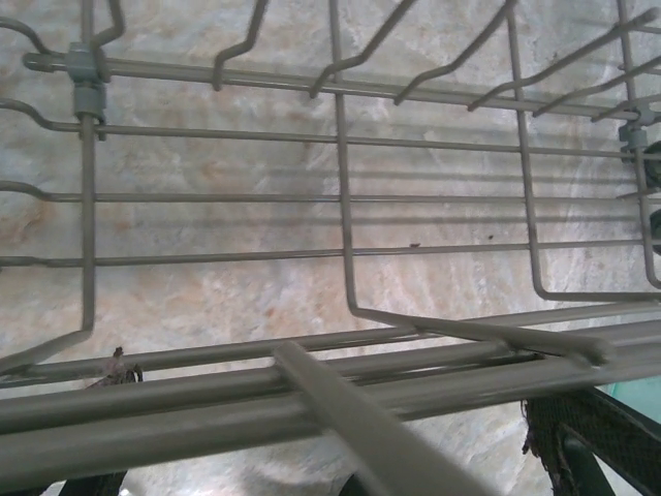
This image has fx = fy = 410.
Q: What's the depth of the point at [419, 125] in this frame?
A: 247 mm
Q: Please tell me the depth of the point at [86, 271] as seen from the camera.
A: 185 mm
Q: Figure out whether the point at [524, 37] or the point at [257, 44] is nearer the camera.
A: The point at [257, 44]
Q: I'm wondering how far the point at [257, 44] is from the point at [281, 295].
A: 137 mm
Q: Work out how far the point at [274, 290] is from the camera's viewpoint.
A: 210 mm
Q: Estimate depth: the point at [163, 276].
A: 195 mm
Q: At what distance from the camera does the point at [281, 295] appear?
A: 211 mm
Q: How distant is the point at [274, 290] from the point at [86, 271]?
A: 88 mm
